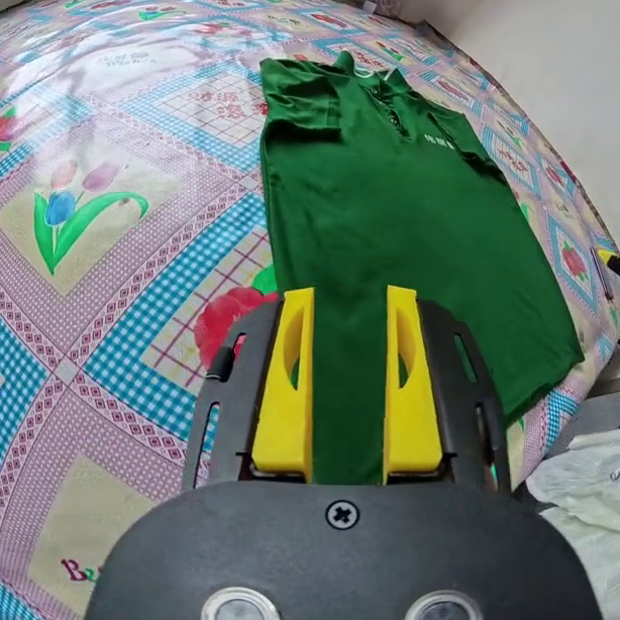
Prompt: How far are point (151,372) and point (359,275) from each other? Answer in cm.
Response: 20.9

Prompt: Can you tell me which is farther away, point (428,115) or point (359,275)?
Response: point (428,115)

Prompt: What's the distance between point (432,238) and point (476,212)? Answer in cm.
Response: 13.7

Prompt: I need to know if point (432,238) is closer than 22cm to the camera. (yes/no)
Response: no

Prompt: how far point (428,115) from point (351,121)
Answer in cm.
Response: 22.1

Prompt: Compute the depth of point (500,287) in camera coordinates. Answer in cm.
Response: 34.8

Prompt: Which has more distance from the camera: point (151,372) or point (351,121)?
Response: point (351,121)

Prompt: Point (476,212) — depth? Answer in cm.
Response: 39.0

